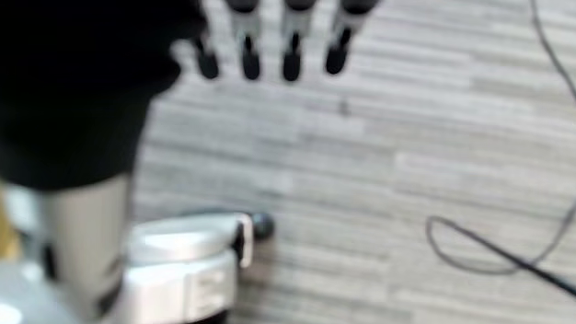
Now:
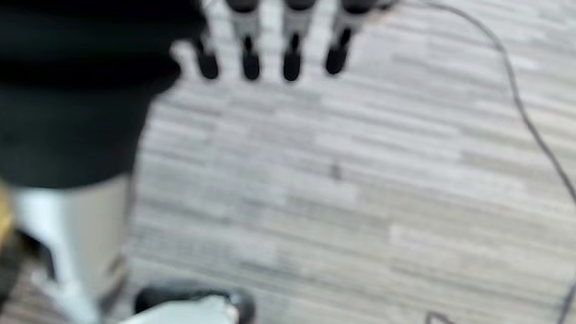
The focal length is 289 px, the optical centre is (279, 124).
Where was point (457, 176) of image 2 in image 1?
[465, 103]
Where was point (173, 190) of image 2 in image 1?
[193, 134]
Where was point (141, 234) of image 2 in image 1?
[170, 172]
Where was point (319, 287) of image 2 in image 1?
[330, 208]
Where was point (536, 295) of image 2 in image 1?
[535, 209]
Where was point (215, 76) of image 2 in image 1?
on the gripper
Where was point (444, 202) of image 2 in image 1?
[450, 128]
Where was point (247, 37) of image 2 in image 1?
on the gripper
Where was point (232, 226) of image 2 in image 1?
[249, 162]
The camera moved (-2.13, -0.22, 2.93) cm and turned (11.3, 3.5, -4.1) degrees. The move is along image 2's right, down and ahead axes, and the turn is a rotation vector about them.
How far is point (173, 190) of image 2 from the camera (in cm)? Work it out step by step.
In image 1: (193, 134)
Lens distortion: small
Corrected for the turn = (193, 134) rotated by (-11.3, -3.5, 4.1) degrees = (168, 186)
Disparity in x = 168 - 173 = -5 px, too small to triangulate
Depth by eye: about 60.3 cm
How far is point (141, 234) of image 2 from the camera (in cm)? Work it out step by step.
In image 1: (170, 172)
Lens distortion: small
Corrected for the turn = (170, 172) rotated by (-11.3, -3.5, 4.1) degrees = (137, 226)
Disparity in y = 226 - 234 = -8 px, too small to triangulate
Depth by eye: about 55.7 cm
